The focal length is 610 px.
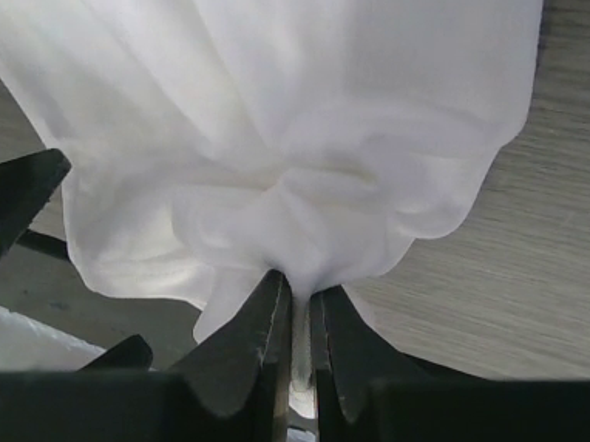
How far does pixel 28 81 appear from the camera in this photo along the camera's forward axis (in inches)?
6.81

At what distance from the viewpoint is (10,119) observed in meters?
0.217

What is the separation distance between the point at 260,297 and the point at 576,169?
71mm

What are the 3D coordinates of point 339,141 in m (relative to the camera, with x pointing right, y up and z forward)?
(0.010, 0.018, 0.139)

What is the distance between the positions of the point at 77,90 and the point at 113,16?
0.114 feet

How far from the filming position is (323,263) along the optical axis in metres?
0.134

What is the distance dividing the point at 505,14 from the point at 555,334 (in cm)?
10.5

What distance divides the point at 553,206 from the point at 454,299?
0.178 ft

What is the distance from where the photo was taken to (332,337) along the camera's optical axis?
9.9 centimetres

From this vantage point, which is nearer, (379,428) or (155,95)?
(379,428)

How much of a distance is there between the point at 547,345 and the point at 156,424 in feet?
0.542

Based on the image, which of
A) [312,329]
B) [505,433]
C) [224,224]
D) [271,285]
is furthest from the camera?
[224,224]

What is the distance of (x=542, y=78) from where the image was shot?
0.365 feet

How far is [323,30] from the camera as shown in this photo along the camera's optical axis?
0.398 feet

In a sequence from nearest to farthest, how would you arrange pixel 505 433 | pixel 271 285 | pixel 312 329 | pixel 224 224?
1. pixel 505 433
2. pixel 312 329
3. pixel 271 285
4. pixel 224 224

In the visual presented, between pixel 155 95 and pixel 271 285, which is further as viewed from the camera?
pixel 155 95

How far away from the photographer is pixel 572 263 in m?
0.147

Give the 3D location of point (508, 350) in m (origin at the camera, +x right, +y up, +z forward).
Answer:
(0.068, -0.041, 0.190)

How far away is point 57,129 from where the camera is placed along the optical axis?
0.183m

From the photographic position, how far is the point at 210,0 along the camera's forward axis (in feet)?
0.411

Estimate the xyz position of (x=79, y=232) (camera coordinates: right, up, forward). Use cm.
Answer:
(-7.6, -0.4, 21.4)

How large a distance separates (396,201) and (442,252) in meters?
0.027
